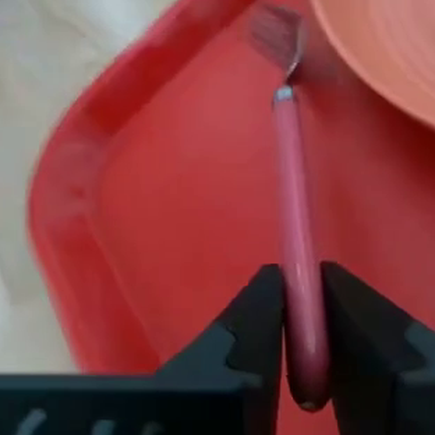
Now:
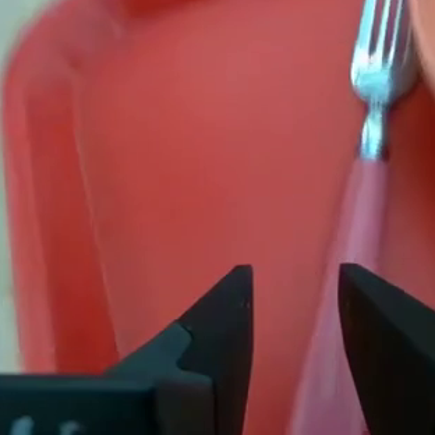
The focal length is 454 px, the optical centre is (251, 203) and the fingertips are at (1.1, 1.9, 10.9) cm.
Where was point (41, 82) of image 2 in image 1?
[59, 222]
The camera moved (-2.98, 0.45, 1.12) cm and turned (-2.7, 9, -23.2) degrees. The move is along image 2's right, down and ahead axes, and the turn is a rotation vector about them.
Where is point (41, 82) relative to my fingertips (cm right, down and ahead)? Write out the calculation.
Same point in image 1: (59, 222)
Lens distortion: small
With the camera's turn undone = (59, 222) rotated by (2.7, -9, 23.2) degrees = (-17, 103)
Shift in x = -17 - 41 = -58 px
Pixels from centre = -17 - 251 = -268 px
Depth = (focal length × move right - pixels from centre × move ahead) / shift = (454 × (-2.98) - (-268) × 1.12) / (-58) = (-1352.92 - (-300.16)) / (-58) = -1052.76 / (-58) = 18.2 cm
Right of the camera = (x - centre x) × depth / focal length = (41 - 251) × 18.2 / 454 = -8.4 cm
Down from the camera = (y - centre y) × depth / focal length = (82 - 203) × 18.2 / 454 = -4.9 cm
Offset = (right, down, depth) - fingertips = (-8.4, -4.9, 18.2) - (1.1, 1.9, 10.9) = (-9.5, -6.8, 7.3) cm
Would the fingertips close on that exact spot? no
